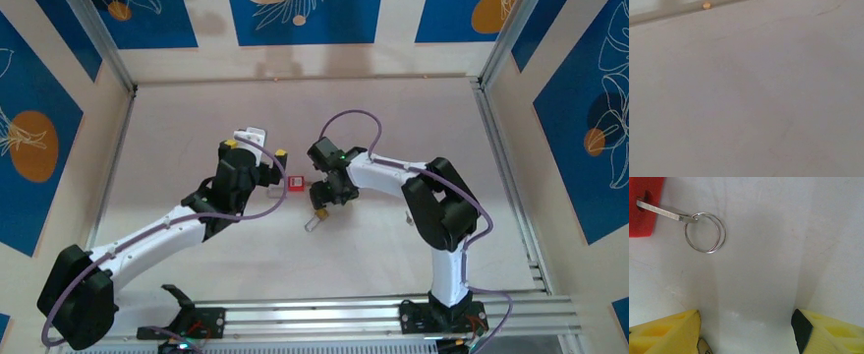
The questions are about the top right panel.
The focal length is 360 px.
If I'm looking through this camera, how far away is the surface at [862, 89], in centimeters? 38.2 cm
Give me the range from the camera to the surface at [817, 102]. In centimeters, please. 37.6 cm
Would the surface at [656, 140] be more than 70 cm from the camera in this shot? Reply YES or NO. NO
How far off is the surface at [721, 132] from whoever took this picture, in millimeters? 364 mm
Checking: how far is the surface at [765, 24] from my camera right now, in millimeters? 475 mm
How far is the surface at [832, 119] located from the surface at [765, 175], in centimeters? 9.0 cm
